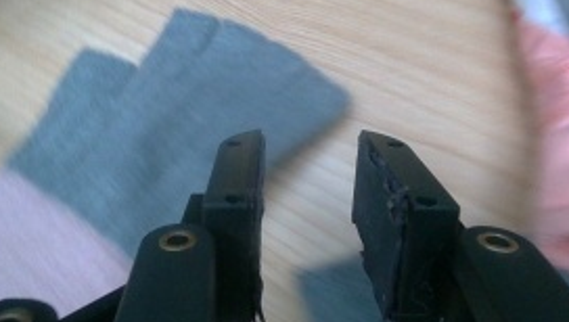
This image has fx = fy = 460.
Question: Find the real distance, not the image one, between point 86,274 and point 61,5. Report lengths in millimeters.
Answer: about 143 mm

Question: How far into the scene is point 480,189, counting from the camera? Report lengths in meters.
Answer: about 0.166 m

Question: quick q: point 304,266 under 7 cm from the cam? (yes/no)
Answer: no

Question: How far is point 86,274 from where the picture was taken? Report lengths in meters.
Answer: about 0.162 m

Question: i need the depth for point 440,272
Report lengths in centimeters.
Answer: about 7.8 cm

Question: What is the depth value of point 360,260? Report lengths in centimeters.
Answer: about 15.7 cm

